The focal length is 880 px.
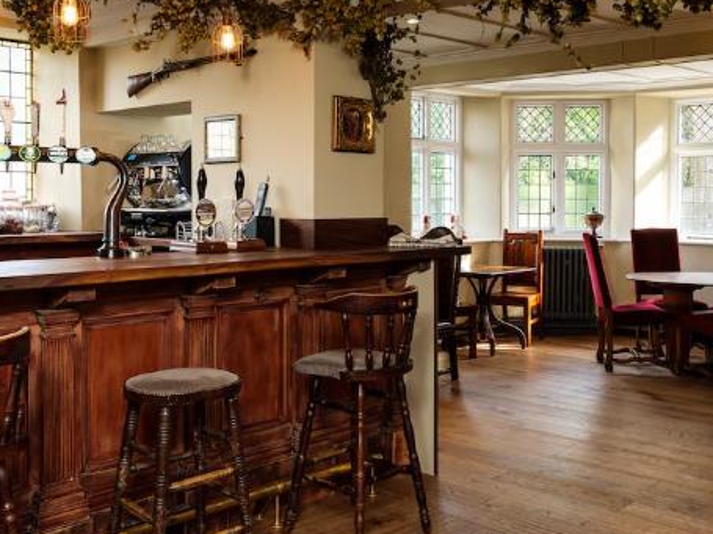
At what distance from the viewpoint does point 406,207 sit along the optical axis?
6118 mm

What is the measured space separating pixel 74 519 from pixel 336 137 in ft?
7.50

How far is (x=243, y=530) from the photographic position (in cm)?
305

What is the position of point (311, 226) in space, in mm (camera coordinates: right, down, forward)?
(-238, -216, 4549)

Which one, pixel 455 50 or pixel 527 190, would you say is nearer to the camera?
pixel 455 50

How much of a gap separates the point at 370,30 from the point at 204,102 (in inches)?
51.4

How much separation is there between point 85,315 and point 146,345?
0.31 m

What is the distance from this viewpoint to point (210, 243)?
4122 mm

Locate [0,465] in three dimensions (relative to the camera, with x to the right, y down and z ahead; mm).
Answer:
(-960, 532, 2394)

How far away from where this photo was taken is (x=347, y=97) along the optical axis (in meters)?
4.63

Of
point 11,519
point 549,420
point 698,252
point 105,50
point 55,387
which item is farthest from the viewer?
point 698,252

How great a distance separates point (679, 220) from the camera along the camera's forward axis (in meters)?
9.33

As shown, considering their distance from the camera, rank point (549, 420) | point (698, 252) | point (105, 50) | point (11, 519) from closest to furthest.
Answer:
point (11, 519) → point (549, 420) → point (105, 50) → point (698, 252)

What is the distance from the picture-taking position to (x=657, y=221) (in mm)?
9373

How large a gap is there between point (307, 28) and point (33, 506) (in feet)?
8.45

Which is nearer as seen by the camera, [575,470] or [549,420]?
[575,470]

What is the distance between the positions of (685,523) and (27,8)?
3.60 meters

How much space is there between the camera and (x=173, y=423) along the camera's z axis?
10.9 feet

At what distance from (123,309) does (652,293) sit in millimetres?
6285

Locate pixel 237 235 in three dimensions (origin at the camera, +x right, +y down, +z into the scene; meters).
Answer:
(-0.58, -0.16, 4.28)

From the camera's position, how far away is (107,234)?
3718 millimetres

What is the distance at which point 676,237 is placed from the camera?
821cm

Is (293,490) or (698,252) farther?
(698,252)
